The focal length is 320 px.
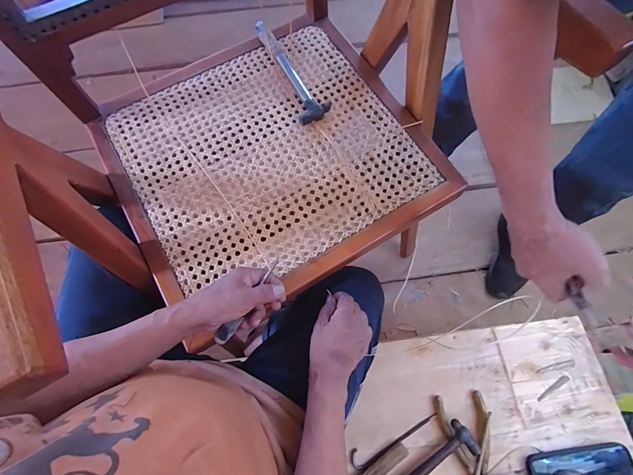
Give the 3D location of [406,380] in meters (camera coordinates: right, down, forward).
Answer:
(0.157, 0.248, 0.559)

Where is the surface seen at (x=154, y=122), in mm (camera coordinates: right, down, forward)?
(-286, -203, 568)

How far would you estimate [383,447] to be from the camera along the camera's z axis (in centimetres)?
52.2

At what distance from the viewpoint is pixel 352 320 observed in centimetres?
44.2

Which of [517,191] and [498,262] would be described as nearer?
[517,191]

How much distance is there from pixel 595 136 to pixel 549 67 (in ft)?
1.79

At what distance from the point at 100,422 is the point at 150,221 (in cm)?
32.1

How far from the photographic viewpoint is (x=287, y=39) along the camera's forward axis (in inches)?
24.83

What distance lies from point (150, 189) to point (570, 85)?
4.886 ft

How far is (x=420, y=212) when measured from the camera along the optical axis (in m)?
0.52

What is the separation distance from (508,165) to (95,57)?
52.20 inches

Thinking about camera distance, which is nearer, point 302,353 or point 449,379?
point 302,353

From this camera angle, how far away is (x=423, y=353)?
57.8cm

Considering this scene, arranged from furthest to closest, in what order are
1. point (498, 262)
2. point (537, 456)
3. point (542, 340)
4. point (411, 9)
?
point (498, 262), point (542, 340), point (537, 456), point (411, 9)

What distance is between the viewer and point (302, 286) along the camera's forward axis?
483 mm

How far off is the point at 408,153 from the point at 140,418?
1.687 feet

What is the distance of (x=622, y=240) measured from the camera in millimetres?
1002

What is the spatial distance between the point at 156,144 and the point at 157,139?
0.01m

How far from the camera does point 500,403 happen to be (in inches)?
21.52

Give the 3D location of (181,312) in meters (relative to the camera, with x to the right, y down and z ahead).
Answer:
(-0.161, 0.090, 0.383)

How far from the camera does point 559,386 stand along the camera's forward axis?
1.819 ft

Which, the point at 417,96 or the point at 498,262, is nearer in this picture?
the point at 417,96

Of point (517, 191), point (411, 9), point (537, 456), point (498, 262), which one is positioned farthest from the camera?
point (498, 262)
